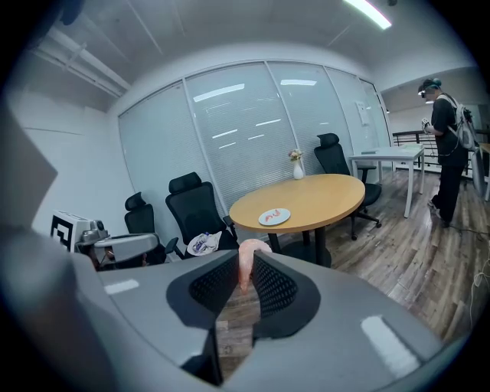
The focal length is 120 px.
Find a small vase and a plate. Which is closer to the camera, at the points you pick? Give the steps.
Small vase: at (296, 165), depth ≈ 110.0 cm
Plate: at (275, 216), depth ≈ 53.2 cm
Compare the depths: 53.2 < 110.0
Answer: plate
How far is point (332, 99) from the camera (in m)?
1.198
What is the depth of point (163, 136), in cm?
109.4
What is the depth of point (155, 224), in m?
1.265
